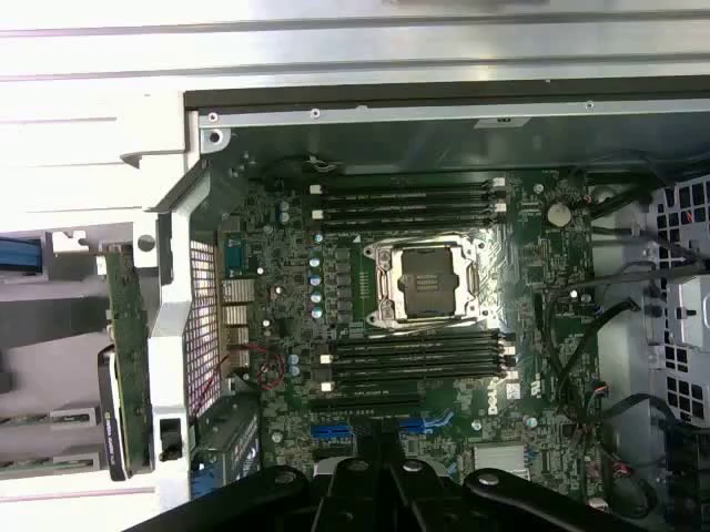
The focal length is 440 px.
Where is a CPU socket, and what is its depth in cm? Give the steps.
Position in the image: (427, 276)
Edges: (377, 284), (477, 278)
Size in the image = sqrt((477 - 377)^2 + (284 - 278)^2) = 100 px
True size: about 8.3 cm
Depth = focal length * true size / size in the image = 440 * 8.3 / 100 = 36.5 cm
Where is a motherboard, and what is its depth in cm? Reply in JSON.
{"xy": [383, 296], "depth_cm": 35.8}
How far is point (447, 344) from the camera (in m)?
0.36
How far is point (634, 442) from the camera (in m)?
0.37
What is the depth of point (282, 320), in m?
0.35
